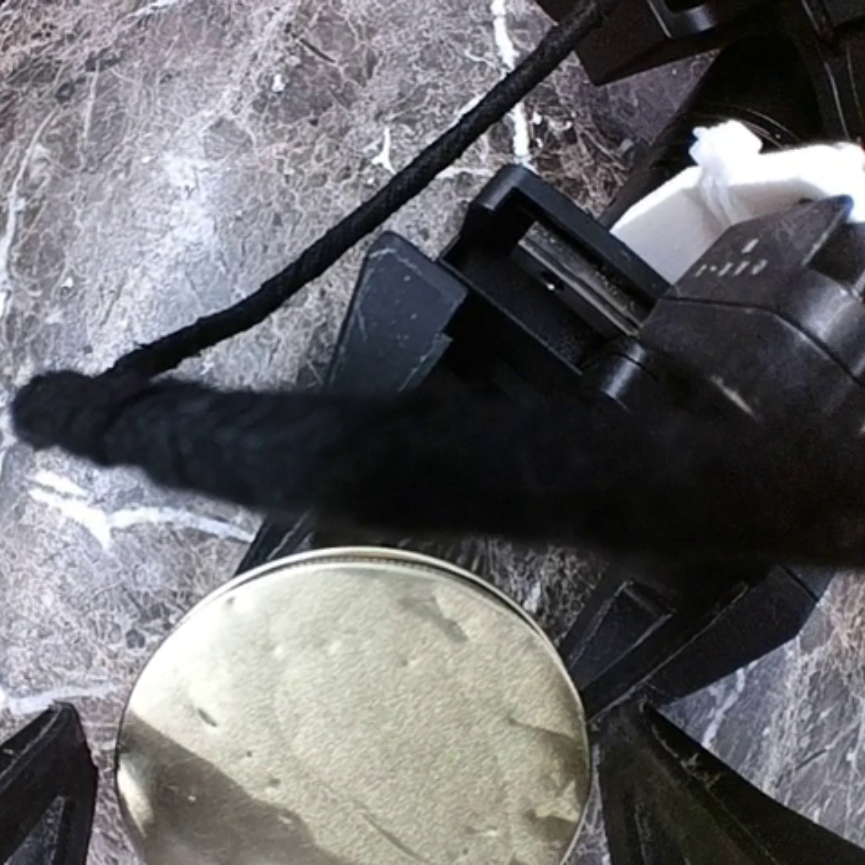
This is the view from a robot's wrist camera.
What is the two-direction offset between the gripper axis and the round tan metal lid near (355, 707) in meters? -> To aim the arm at the round tan metal lid near (355, 707), jog it 0.001 m to the right and 0.008 m up.
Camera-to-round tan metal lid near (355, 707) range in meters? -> The round tan metal lid near (355, 707) sits 0.092 m from the camera.
